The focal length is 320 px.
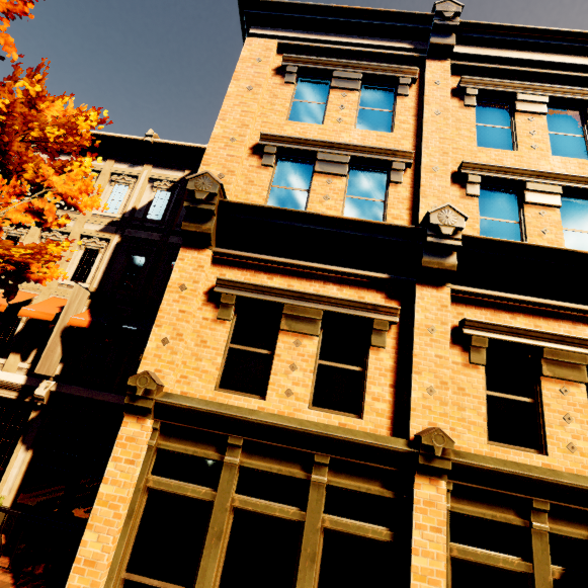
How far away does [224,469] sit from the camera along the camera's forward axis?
543 cm

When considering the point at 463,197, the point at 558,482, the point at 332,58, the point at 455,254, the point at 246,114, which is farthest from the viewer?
the point at 332,58

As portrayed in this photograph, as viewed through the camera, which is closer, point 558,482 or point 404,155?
point 558,482

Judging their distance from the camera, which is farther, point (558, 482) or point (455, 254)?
point (455, 254)

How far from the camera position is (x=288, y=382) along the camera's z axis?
6.14m

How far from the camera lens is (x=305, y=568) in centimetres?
493

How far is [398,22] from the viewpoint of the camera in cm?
935

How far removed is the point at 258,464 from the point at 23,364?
9.37 metres

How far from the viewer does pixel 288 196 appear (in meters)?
7.80

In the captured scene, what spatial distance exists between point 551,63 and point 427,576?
12439 millimetres

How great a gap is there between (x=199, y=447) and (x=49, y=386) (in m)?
7.00

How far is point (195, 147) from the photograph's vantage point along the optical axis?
503 inches

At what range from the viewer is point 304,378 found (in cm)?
617

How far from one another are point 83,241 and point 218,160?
7.42 m

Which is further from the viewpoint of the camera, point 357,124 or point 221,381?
point 357,124

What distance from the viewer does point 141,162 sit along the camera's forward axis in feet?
43.3

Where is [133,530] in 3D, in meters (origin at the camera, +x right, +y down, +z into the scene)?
(-2.62, 3.85, 5.15)

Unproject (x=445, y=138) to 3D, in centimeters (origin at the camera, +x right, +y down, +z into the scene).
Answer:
(374, -385, 816)

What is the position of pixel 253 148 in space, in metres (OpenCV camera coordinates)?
(-1.04, -3.69, 8.22)

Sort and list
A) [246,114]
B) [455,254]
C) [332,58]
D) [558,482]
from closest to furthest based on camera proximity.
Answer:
1. [558,482]
2. [455,254]
3. [246,114]
4. [332,58]

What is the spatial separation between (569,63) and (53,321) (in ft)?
56.8

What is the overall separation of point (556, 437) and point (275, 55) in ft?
37.7

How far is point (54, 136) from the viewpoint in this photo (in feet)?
20.2
